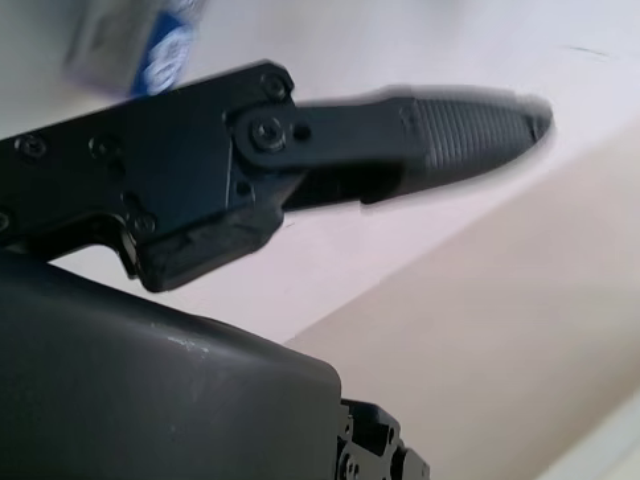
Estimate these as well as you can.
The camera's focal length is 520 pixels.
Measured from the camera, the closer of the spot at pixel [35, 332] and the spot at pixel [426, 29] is the spot at pixel [35, 332].
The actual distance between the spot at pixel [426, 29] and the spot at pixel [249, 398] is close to 324 millimetres.
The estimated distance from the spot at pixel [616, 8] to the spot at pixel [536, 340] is 432 millimetres.
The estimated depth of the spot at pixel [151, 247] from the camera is 77 millimetres.
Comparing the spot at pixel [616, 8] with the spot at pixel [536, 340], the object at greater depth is the spot at pixel [536, 340].
